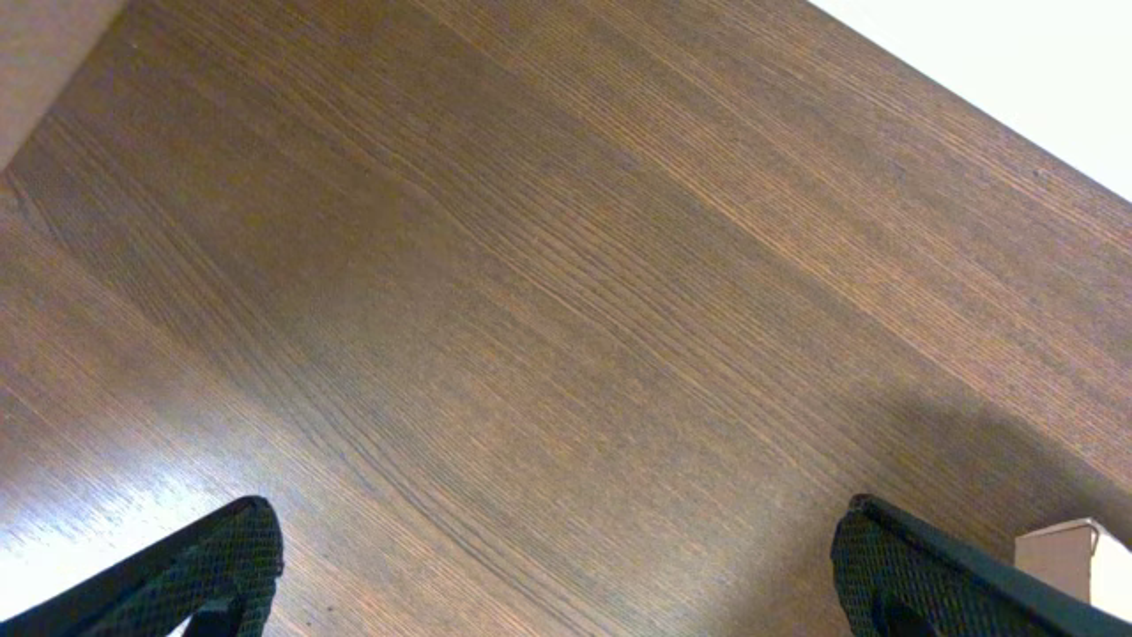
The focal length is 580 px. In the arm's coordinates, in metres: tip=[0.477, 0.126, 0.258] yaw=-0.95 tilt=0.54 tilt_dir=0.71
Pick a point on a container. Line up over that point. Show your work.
Container: pixel (1072, 558)
Where the gripper would land: (589, 409)
Error right in the image ≈ 0.269 m
Error up in the image ≈ -0.077 m
Image right, in the arm's axes = (cos(yaw), sin(yaw)) = (cos(-0.95), sin(-0.95)) = (0.582, -0.813)
Image up, in the arm's axes = (-sin(yaw), cos(yaw)) = (0.813, 0.582)
Move = error right × image right + error up × image up = 0.269 × (0.582, -0.813) + (-0.077) × (0.813, 0.582) = (0.094, -0.264) m
Goal = tip + move = (0.477, 0.126) + (0.094, -0.264) = (0.571, -0.138) m
Length of the move = √(0.094² + (-0.264)²) = 0.280 m
Lined up to begin with (within 0.02 m)? 0.280 ≥ 0.02, so no
